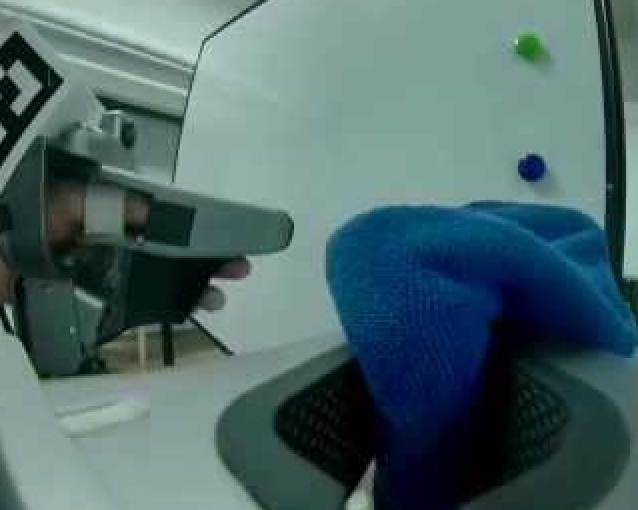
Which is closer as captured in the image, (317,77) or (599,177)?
(599,177)

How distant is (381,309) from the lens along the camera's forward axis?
0.074 meters

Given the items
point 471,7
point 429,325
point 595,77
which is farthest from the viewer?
point 471,7

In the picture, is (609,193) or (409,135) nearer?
(609,193)

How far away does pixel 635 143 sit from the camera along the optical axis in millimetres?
1489

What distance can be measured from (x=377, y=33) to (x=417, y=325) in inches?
17.05

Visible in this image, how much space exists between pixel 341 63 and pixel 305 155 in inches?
6.08

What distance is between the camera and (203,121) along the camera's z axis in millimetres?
755

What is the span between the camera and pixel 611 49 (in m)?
0.146

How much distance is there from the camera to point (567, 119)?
19.7 cm

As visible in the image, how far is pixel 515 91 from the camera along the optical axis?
0.230m

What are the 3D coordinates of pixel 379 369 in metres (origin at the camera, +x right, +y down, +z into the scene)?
(0.014, 0.030, 0.080)

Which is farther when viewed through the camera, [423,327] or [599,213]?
[599,213]

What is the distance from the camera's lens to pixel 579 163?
0.198 metres

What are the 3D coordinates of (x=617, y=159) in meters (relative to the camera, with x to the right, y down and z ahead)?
(0.263, -0.074, 0.172)

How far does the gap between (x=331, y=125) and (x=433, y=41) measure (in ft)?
0.633

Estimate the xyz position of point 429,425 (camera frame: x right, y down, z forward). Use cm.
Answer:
(2.7, 5.0, 8.2)

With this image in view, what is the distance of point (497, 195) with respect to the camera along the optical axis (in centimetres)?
26.8

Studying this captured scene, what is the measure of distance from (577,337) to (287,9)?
26.58 inches

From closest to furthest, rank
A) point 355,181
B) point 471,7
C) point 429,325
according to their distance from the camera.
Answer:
1. point 429,325
2. point 471,7
3. point 355,181

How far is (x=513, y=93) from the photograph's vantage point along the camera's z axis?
0.232 meters

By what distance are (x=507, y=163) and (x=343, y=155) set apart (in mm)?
232
